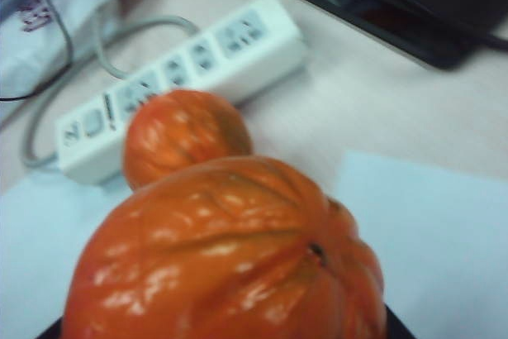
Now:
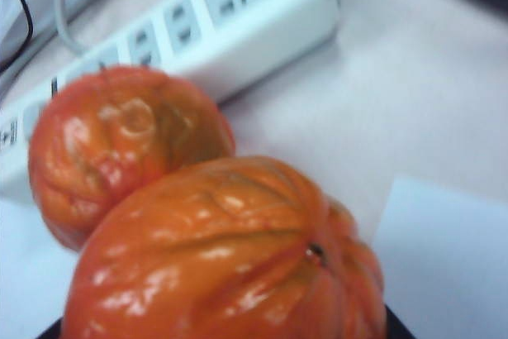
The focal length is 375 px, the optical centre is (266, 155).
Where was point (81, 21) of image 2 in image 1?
[109, 53]
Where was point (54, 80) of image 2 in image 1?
[108, 95]
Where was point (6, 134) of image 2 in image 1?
[69, 132]
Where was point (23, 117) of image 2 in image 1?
[83, 121]
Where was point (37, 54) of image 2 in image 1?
[71, 78]
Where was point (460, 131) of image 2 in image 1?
[383, 123]
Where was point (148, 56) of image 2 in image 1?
[179, 78]
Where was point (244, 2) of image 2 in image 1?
[246, 43]
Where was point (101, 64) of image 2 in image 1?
[143, 83]
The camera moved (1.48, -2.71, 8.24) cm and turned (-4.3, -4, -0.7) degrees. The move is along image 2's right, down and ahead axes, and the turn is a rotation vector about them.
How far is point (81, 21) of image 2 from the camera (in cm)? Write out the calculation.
Match in image 1: (109, 53)
Lens distortion: small
With the camera's turn undone = (109, 53) rotated by (4.3, 4, 0.7) degrees = (137, 23)
Disparity in x = 137 - 81 = 56 px
Pixels from centre = 137 - 266 = -129 px
Depth = (focal length · move right - pixels from centre · move ahead) / disparity = (375 · 1.48 - (-129) · 8.24) / 56 = (555 - (-1062.96)) / 56 = 1617.96 / 56 = 28.9 cm
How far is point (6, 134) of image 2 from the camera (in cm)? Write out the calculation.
Match in image 1: (69, 132)
Lens distortion: small
With the camera's turn undone = (69, 132) rotated by (4.3, 4, 0.7) degrees = (100, 103)
Disparity in x = 100 - 6 = 94 px
Pixels from centre = 100 - 266 = -166 px
Depth = (focal length · move right - pixels from centre · move ahead) / disparity = (375 · 1.48 - (-166) · 8.24) / 94 = (555 - (-1367.84)) / 94 = 1922.84 / 94 = 20.5 cm
